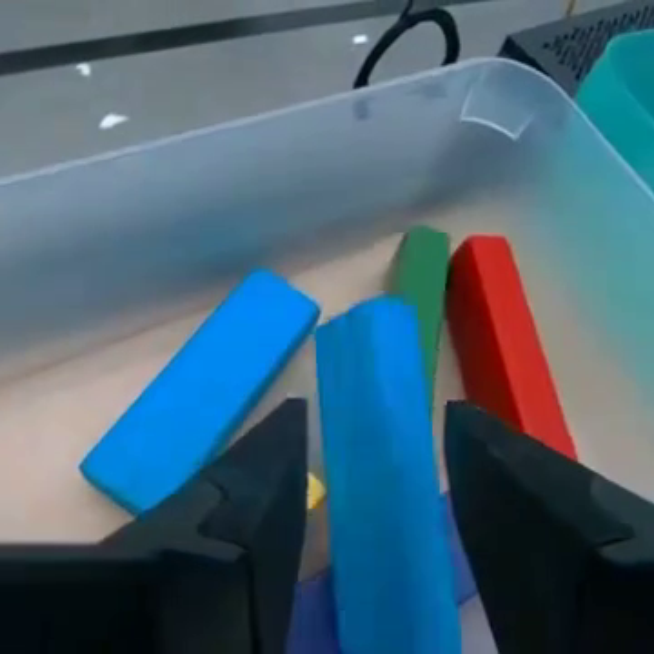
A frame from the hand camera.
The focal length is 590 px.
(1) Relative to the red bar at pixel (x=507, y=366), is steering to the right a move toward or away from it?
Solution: toward
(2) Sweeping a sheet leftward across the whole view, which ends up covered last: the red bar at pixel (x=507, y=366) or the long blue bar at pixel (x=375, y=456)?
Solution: the long blue bar
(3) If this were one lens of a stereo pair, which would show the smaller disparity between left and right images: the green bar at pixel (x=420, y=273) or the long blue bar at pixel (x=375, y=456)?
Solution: the green bar
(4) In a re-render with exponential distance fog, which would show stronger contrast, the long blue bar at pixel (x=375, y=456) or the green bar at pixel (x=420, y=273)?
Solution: the long blue bar
